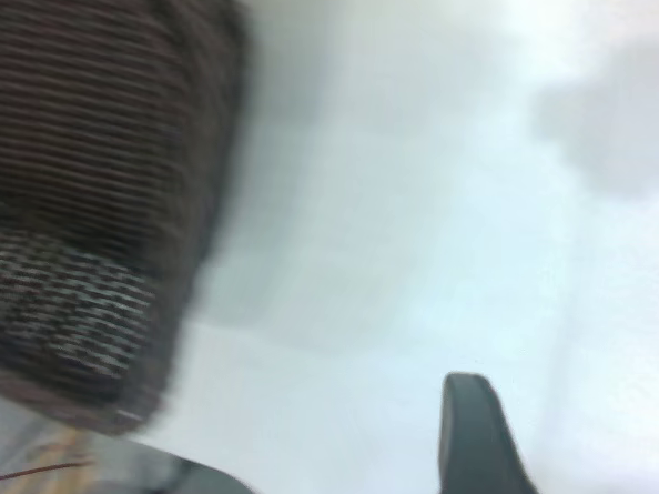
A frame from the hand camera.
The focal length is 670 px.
Determine whether the basket located at (92, 183) is positioned farther from the camera than the spot at pixel (99, 427). Answer: yep
Of the spot at pixel (257, 372) and the spot at pixel (546, 253), which sits deeper in the scene? Answer: the spot at pixel (257, 372)
depth from camera for the spot at pixel (588, 352) Answer: around 301 millimeters
From where this photo was taken, how far away is the spot at pixel (115, 321)? Answer: around 312 millimeters
